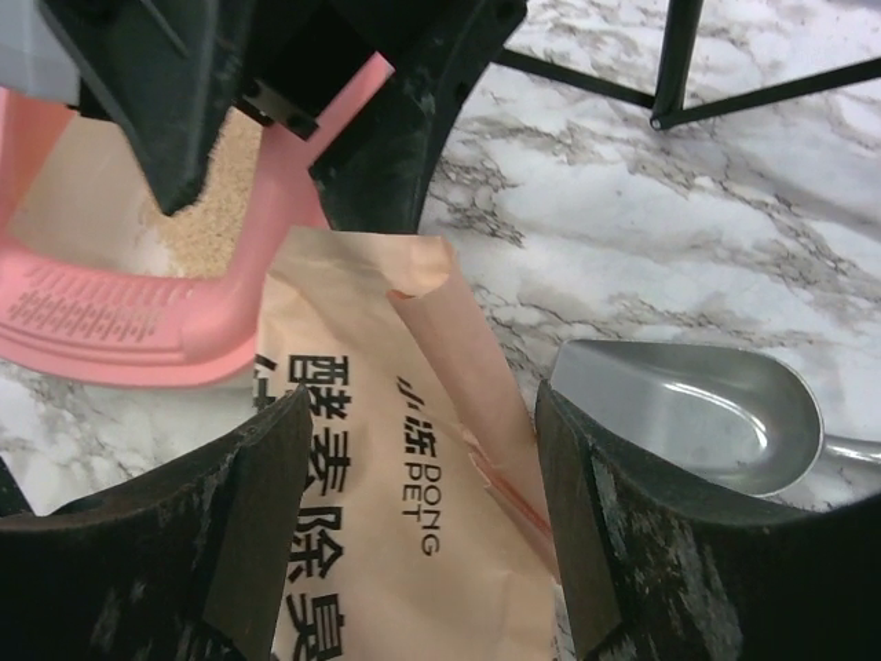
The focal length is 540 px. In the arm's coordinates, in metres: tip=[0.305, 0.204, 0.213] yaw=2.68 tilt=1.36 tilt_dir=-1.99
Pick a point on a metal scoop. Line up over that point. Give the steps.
Metal scoop: at (723, 412)
Where the gripper would land: (500, 519)
Error right in the picture ≈ 0.135 m
Error up in the picture ≈ 0.052 m
Picture right, in the arm's axes = (cos(yaw), sin(yaw)) = (cos(2.68), sin(2.68)) = (-0.895, 0.445)
Picture up, in the arm's axes = (-sin(yaw), cos(yaw)) = (-0.445, -0.895)
Move = error right × picture right + error up × picture up = 0.135 × (-0.895, 0.445) + 0.052 × (-0.445, -0.895) = (-0.144, 0.014) m
New position = tip + move = (0.305, 0.204) + (-0.144, 0.014) = (0.161, 0.218) m
Distance to move = √((-0.144)² + 0.014²) = 0.145 m
Lined up before the move (within 0.02 m)? 0.145 ≥ 0.02, so no
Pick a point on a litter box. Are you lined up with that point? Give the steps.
Litter box: at (84, 320)
Where the gripper would land: (500, 519)
Error right in the picture ≈ -0.243 m
Error up in the picture ≈ 0.114 m
Picture right, in the arm's axes = (cos(yaw), sin(yaw)) = (cos(2.68), sin(2.68)) = (-0.895, 0.445)
Picture up, in the arm's axes = (-sin(yaw), cos(yaw)) = (-0.445, -0.895)
Move = error right × picture right + error up × picture up = -0.243 × (-0.895, 0.445) + 0.114 × (-0.445, -0.895) = (0.167, -0.210) m
New position = tip + move = (0.305, 0.204) + (0.167, -0.210) = (0.472, -0.006) m
Distance to move = √(0.167² + (-0.210)²) = 0.268 m
Lined up (within 0.02 m)? 0.268 ≥ 0.02, so no
